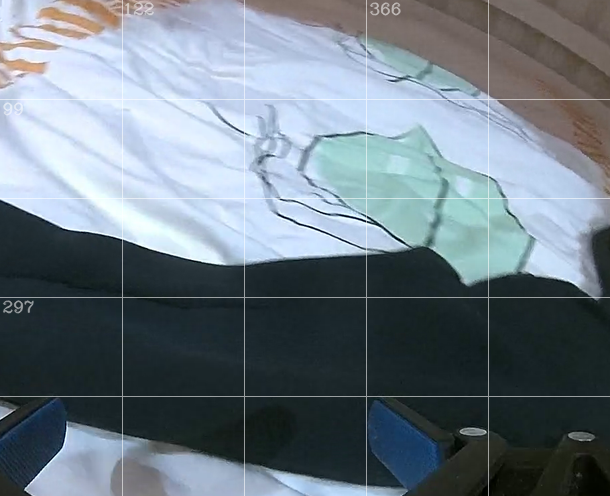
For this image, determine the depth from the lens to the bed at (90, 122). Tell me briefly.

Estimated at 327 mm.

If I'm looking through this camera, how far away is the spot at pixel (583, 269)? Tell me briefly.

I'd estimate 448 mm.

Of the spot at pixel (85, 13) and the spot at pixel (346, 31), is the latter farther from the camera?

Yes.

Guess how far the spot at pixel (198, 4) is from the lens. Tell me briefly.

Approximately 677 mm.

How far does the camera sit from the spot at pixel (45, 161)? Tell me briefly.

I'd estimate 275 mm.

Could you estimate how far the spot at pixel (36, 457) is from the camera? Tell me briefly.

Somewhere near 100 mm.

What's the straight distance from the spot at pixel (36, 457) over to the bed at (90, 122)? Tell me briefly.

Close to 283 mm.

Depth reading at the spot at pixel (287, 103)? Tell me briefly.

It's 488 mm away.

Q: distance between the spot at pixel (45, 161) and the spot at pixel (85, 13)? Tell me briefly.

Roughly 307 mm.

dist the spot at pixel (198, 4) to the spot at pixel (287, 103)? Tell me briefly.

approx 322 mm

